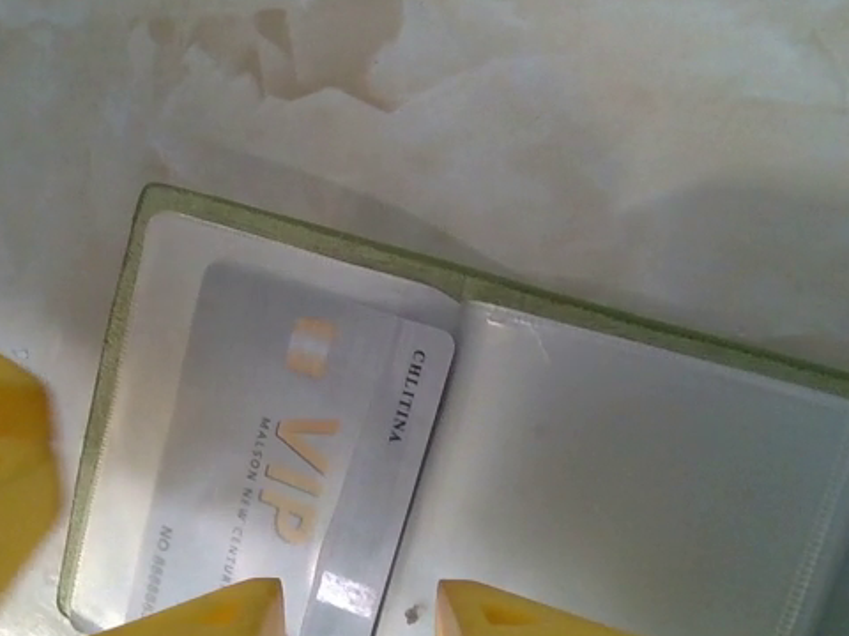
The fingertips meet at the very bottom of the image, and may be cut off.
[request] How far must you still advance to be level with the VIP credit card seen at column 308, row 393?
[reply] 5.2 centimetres
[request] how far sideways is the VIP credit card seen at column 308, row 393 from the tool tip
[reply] left 1.0 centimetres
